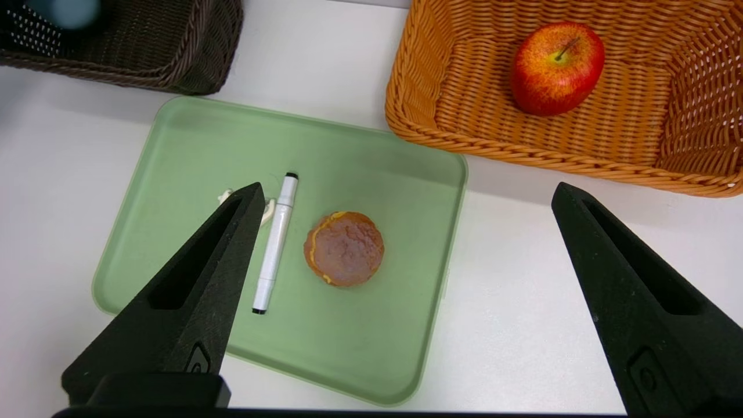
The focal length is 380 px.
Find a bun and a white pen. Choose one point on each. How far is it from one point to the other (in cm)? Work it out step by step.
Bun: at (343, 249), depth ≈ 34.4 cm
White pen: at (276, 243), depth ≈ 40.2 cm
Offset across the image ≈ 7.7 cm
Depth offset = 40.2 - 34.4 = 5.8 cm
Total distance = sqrt(offset across the image^2 + depth offset^2) = sqrt(7.7^2 + 5.8^2) = 9.6 cm
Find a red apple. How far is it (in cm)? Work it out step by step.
Pixel: (556, 67)
Edges: (514, 58), (598, 79)
Apparent span = sqrt((598 - 514)^2 + (79 - 58)^2) = 87 px
True span ≈ 7.3 cm
Depth = focal length * true span / apparent span = 380 * 7.3 / 87 = 31.9 cm
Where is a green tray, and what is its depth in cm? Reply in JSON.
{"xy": [360, 349], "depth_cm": 37.6}
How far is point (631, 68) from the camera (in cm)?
38.5
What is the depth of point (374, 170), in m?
0.418
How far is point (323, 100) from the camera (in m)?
0.448
